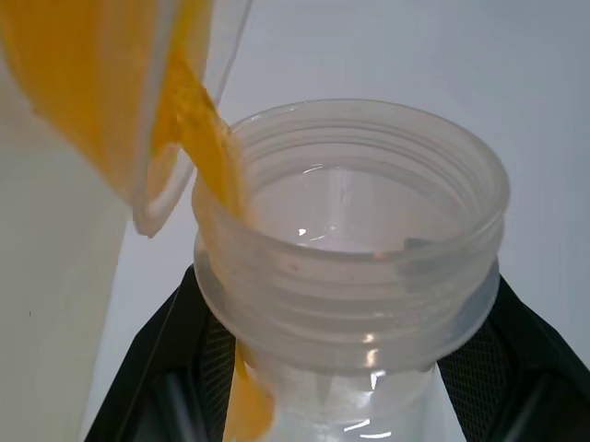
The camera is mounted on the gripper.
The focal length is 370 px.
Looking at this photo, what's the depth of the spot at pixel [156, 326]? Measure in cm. 6.6 centimeters
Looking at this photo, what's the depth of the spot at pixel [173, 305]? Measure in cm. 6.9 centimeters
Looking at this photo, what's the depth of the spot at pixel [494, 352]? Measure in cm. 6.7 centimeters
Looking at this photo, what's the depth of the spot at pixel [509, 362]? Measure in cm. 6.4 centimeters
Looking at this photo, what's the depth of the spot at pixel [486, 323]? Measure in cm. 6.9 centimeters
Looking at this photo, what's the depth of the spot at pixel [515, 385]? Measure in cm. 6.2 centimeters
